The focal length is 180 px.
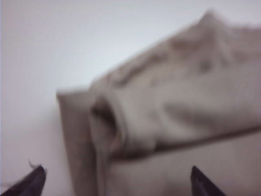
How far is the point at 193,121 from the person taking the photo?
132 millimetres

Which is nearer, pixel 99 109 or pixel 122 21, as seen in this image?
pixel 99 109

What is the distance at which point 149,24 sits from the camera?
0.681ft

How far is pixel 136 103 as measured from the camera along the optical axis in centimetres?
11.3

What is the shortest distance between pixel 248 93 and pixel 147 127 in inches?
4.21

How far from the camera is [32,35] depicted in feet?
0.605

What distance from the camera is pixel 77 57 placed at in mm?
184

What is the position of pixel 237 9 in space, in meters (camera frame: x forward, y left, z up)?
(0.234, -0.131, 0.112)

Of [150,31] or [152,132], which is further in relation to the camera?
[150,31]

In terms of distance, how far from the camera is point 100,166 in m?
0.116

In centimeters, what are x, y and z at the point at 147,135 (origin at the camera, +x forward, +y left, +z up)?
(10.8, -0.8, -2.2)

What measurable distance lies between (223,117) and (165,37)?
10.8 cm

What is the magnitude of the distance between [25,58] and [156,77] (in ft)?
0.415

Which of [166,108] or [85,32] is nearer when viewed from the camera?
[166,108]

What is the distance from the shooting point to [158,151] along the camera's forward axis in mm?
128

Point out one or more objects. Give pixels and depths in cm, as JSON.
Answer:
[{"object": "blurred cloth", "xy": [171, 118], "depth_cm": 12.3}]

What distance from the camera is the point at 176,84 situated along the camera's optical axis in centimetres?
14.0

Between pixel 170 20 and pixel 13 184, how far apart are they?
219mm
